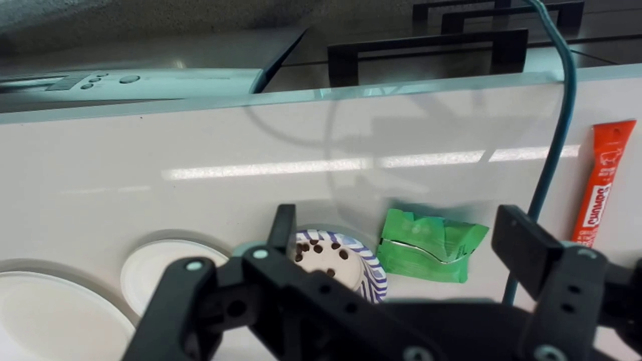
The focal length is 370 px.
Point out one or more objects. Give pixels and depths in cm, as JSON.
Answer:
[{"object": "tabletop", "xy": [100, 161], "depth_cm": 36.1}]

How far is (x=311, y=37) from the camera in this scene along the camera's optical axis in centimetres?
73.8

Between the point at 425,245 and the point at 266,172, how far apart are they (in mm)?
174

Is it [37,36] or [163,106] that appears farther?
[37,36]

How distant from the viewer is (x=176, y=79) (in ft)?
1.347

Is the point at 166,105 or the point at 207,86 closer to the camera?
the point at 166,105

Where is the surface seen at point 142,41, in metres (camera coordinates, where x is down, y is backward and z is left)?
(-0.405, -1.060, 0.521)

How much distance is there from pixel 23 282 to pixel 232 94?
0.341 m

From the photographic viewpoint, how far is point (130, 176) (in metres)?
0.367

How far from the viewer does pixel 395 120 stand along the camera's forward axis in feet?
1.073

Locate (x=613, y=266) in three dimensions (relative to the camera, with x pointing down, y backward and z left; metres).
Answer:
(0.027, -0.117, -0.092)

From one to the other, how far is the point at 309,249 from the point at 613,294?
30.9 cm

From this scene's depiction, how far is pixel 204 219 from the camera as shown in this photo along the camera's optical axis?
38.7 centimetres

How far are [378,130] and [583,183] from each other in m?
0.202

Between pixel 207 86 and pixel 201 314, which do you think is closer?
pixel 201 314

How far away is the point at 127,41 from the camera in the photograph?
1108mm

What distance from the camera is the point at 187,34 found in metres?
1.096

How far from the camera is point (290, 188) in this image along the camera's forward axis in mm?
365
